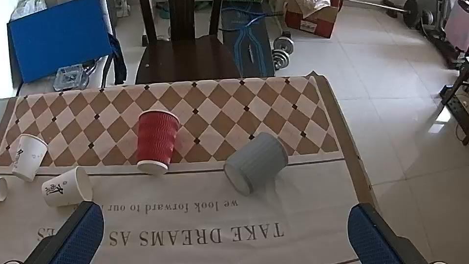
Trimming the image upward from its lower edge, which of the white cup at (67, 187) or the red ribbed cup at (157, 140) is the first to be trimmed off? The white cup.
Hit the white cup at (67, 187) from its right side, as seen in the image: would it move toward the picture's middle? No.
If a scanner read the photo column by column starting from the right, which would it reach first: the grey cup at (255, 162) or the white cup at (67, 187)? The grey cup.
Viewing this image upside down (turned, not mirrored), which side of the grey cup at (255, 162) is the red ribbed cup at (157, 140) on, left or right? Right.
